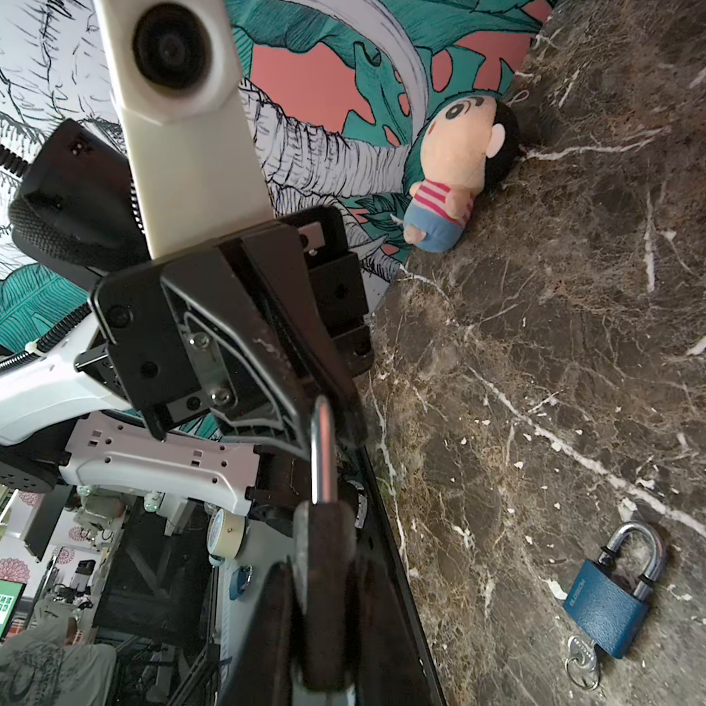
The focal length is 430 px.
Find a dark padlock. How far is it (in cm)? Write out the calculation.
Position in the image: (609, 612)
Opposite edges: (590, 637), (647, 524)
Size in the image = sqrt((647 - 590)^2 + (637 - 524)^2) = 127 px
True size: about 7.2 cm
Depth = focal length * true size / size in the image = 430 * 7.2 / 127 = 24.4 cm
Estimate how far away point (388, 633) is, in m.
0.068
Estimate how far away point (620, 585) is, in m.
0.262
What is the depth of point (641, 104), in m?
0.370
